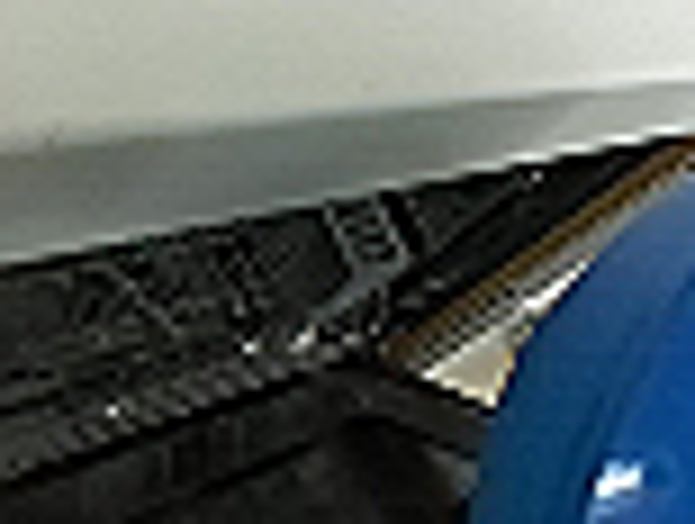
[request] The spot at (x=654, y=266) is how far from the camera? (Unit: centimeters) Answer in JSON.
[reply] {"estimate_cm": 11.9}
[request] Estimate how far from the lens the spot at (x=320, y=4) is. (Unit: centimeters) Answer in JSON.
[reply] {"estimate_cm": 15.6}
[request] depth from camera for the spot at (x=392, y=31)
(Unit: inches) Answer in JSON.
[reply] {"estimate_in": 6.4}
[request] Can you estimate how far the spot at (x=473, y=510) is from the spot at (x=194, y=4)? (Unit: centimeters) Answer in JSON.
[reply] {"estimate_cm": 9.6}
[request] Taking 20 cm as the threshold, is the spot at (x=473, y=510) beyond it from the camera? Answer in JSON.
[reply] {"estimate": false}
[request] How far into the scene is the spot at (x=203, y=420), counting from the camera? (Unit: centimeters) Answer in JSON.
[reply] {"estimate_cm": 74.4}
